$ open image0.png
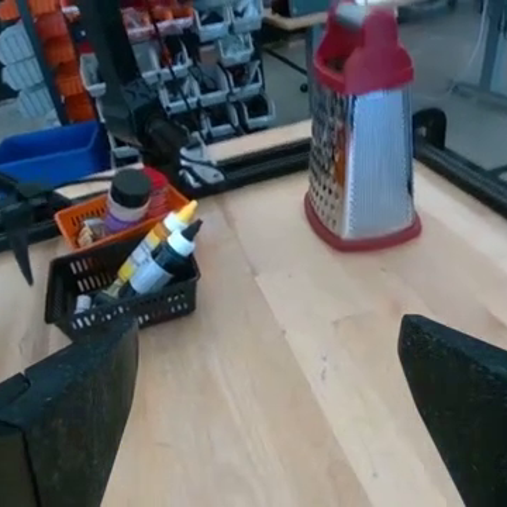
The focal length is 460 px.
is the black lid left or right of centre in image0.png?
left
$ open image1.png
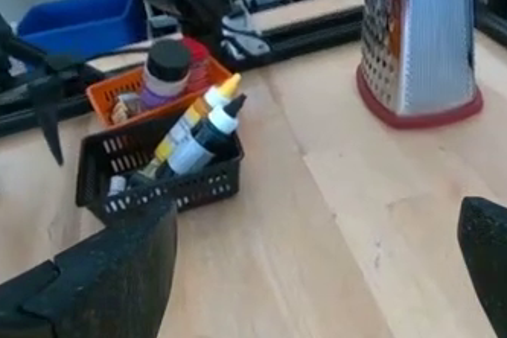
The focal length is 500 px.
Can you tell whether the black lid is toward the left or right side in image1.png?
left
